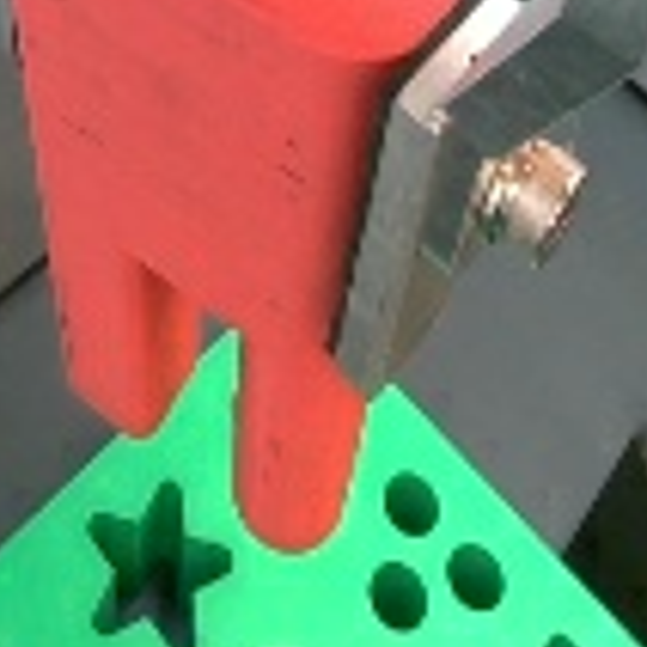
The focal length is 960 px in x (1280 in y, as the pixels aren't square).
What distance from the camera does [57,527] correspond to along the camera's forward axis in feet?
1.170

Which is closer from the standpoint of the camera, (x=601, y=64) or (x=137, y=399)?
(x=601, y=64)

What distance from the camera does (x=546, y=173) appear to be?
124 mm

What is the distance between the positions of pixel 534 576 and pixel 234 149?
0.933 feet

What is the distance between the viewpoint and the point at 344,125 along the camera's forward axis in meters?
0.122

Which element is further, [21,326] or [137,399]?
[21,326]

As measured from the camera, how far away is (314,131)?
0.124m

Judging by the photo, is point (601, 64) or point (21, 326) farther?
point (21, 326)

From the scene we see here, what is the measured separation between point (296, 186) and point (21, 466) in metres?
0.326

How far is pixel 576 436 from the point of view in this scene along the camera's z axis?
0.502m

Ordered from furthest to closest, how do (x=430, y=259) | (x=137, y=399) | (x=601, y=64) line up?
(x=137, y=399) > (x=430, y=259) > (x=601, y=64)

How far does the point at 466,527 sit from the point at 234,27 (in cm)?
29.3

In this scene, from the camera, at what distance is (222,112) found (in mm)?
130

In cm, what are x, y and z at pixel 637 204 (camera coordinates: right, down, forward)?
(17.8, -5.1, 59.7)

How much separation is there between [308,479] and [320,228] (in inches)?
2.18

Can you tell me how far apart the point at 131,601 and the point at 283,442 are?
24.9 cm

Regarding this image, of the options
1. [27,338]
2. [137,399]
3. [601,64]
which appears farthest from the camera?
[27,338]

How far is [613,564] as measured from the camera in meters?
0.438

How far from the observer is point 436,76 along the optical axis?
0.117 metres

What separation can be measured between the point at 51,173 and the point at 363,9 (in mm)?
66

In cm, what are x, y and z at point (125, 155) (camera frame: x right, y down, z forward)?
(-3.1, -2.0, 14.6)

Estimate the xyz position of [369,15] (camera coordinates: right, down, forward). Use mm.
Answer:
(5, -28, 119)

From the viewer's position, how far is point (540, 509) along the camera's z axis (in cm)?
47.6
